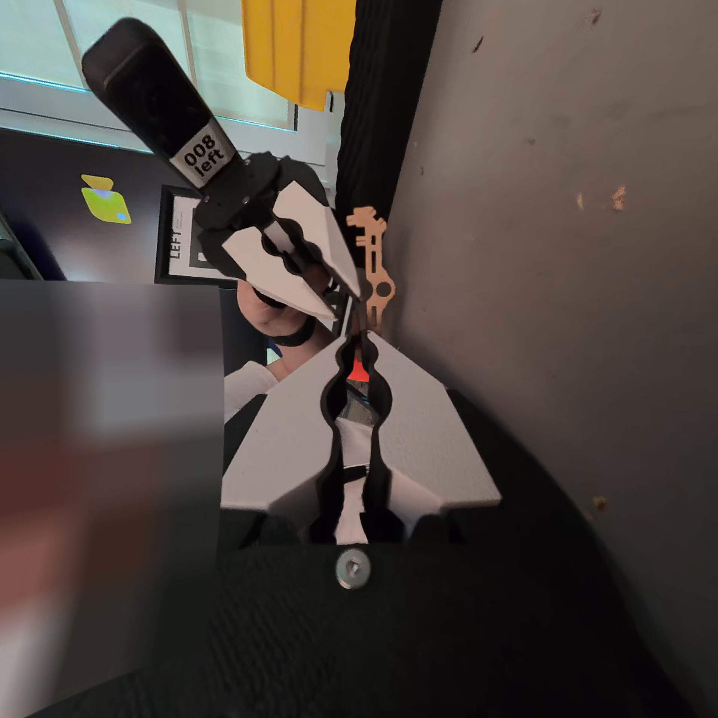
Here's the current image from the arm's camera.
- How far apart, point to point, are the spot at pixel (689, 134) and the spot at pixel (714, 355)? Measure in m. No need to be exact.
- 0.04 metres
- What's the camera depth reading for the spot at pixel (568, 389)? Measure in m. No need to be exact.
- 0.07 metres
- In this picture, how far from the camera is the spot at pixel (288, 202)? Measure in m. No need to be exact.
- 0.19 metres
